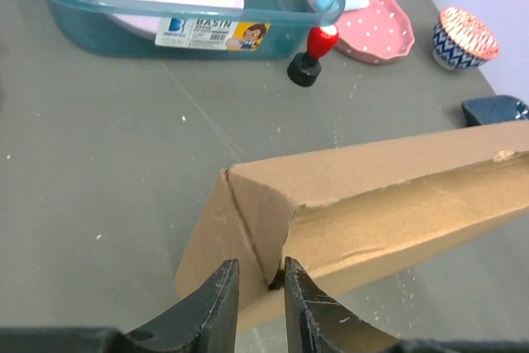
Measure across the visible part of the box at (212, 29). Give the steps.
Real size ≈ 27.5 cm
Opposite edges: (61, 29), (308, 29)
Apparent size = 308 - 61 = 247 px
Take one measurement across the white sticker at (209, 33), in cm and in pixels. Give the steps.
Real size ≈ 12.0 cm
Opposite edges: (158, 31), (262, 37)
Apparent size = sqrt((262 - 158)^2 + (37 - 31)^2) = 104 px
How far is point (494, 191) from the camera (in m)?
0.233
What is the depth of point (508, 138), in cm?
23.9
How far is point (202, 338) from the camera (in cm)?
7.1
